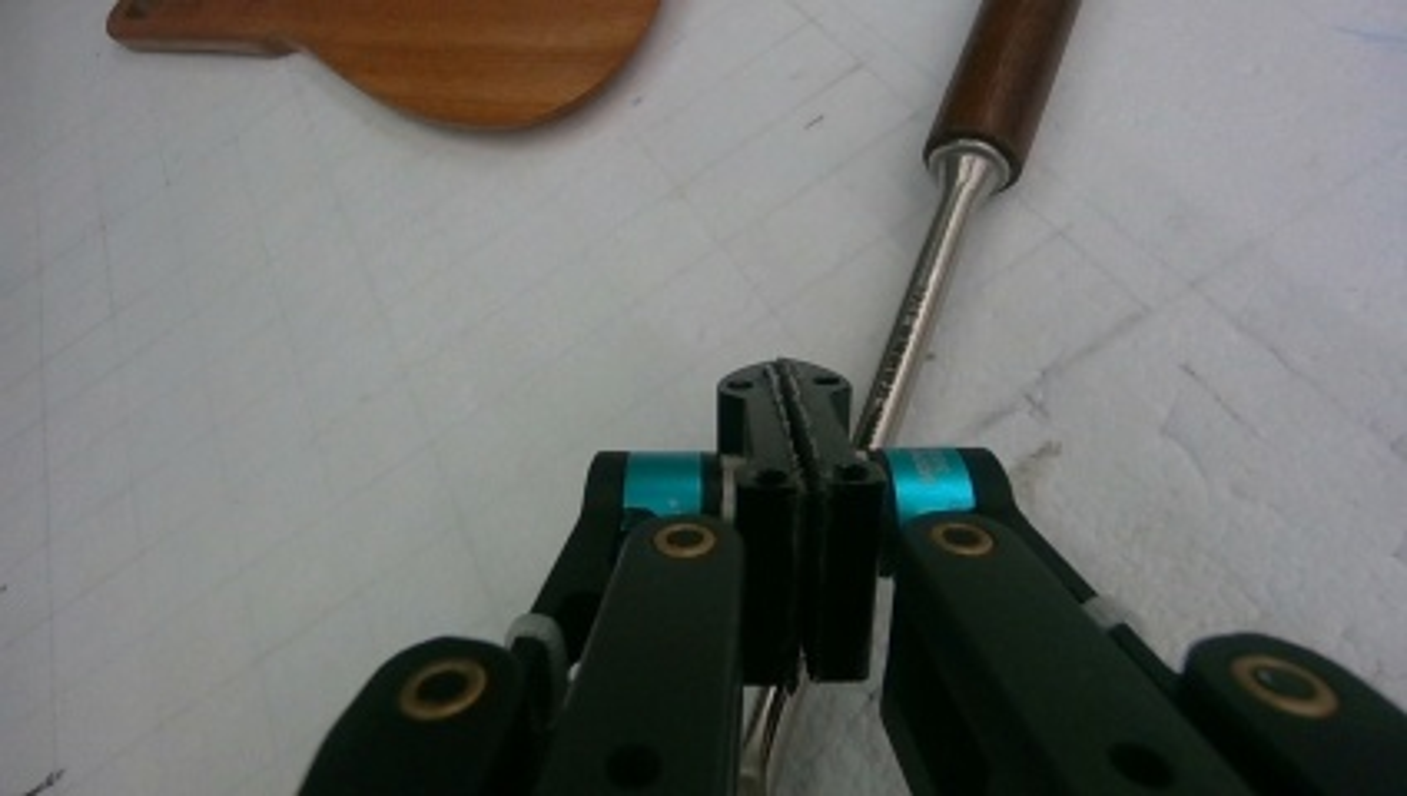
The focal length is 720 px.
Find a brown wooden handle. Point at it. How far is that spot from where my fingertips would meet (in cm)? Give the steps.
Where the fingertips would meet: pixel (761, 437), depth ≈ 11.2 cm
Brown wooden handle: pixel (993, 104), depth ≈ 11.9 cm
Forward = object depth − fingertip depth = 11.9 − 11.2 = 0.7 cm
Right of the fingertips ≈ 3.9 cm
Down from the fingertips ≈ -5.5 cm
Straight-line distance = √(forward² + right² + down²) = √(0.7² + 3.9² + (-5.5)²) = 6.8 cm
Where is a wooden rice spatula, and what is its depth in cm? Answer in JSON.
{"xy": [472, 61], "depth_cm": 18.1}
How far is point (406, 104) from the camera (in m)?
0.181
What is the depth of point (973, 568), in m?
0.061
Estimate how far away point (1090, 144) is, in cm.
12.8
